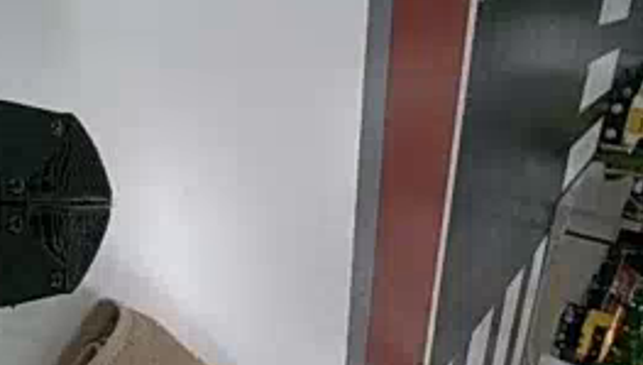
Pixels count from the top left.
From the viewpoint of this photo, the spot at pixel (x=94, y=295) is 1.0 feet away.
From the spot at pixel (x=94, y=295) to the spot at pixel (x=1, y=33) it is 0.5 feet.
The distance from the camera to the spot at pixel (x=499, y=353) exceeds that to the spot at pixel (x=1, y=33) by 18.0 feet.
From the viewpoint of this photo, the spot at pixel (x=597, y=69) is 21.6 feet away.
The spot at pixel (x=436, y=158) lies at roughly 9.6 feet from the camera.
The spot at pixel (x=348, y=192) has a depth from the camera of 1.7 feet.
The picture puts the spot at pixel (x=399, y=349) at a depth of 10.3 feet.
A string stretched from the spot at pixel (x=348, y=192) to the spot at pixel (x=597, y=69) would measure 23.1 feet.
